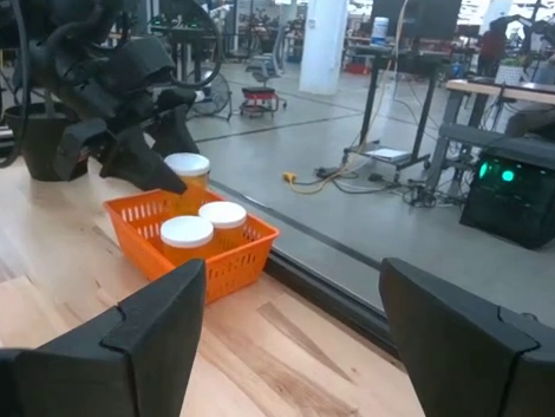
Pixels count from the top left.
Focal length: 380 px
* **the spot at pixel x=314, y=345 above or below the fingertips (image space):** Below.
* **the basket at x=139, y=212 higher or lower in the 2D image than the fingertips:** Higher.
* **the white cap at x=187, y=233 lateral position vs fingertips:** 7.1 cm to the left.
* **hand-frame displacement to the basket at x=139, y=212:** 13.9 cm to the left, 9.5 cm down, 29.1 cm forward.
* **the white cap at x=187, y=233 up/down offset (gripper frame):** 8.0 cm down.
